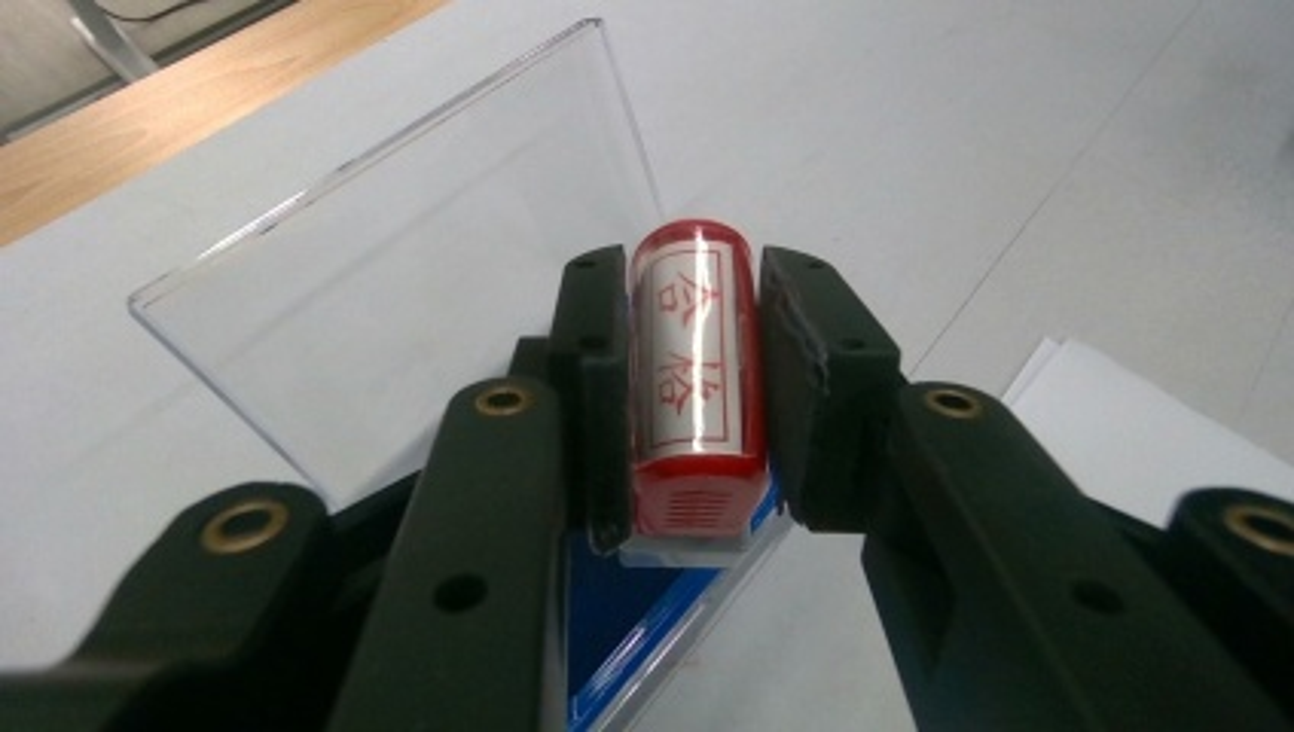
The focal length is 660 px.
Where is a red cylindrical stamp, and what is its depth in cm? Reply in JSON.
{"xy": [697, 410], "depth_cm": 9.7}
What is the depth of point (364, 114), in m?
0.30
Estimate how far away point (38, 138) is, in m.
0.33
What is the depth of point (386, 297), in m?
0.21
